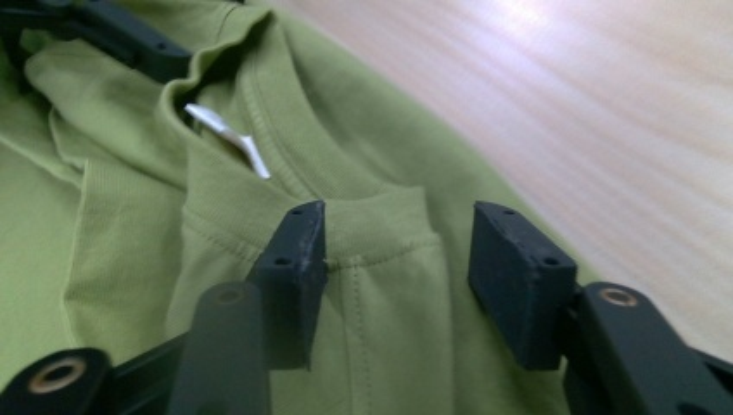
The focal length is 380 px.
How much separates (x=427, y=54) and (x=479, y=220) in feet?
0.396

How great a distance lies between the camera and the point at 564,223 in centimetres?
13.3

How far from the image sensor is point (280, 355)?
0.245ft

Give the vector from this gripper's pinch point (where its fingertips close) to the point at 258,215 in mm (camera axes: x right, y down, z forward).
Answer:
(-44, -4, 12)

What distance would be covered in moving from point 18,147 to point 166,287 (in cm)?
12.4

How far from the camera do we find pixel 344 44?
0.659ft

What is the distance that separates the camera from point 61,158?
0.181 m

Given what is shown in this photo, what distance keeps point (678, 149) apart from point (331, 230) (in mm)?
131

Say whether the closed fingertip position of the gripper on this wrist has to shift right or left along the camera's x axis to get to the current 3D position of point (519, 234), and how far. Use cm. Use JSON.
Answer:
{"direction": "right", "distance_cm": 2.5}

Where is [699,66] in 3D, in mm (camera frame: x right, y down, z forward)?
(136, -57, 153)

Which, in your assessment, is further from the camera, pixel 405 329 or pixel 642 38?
pixel 642 38

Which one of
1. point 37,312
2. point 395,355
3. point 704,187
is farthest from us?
point 37,312

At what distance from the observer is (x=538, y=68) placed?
16.8 centimetres

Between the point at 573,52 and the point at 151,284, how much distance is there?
0.202 meters

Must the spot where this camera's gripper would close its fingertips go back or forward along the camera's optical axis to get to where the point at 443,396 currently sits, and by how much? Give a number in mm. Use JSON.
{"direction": "back", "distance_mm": 21}

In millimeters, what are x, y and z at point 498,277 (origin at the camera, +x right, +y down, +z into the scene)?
(30, 16, 84)

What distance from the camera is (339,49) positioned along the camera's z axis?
179 millimetres

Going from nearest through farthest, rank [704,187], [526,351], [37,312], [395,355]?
[526,351] < [395,355] < [704,187] < [37,312]

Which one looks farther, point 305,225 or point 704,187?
point 704,187

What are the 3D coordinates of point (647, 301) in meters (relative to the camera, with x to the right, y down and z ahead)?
(0.049, 0.017, 0.065)

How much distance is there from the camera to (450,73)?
0.580ft

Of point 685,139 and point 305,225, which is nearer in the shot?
point 305,225

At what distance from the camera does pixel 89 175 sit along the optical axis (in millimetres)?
154

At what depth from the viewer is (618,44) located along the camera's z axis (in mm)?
166

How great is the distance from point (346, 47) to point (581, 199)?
13.6 cm

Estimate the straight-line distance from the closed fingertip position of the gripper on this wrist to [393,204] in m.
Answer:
0.013

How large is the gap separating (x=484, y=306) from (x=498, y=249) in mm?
24
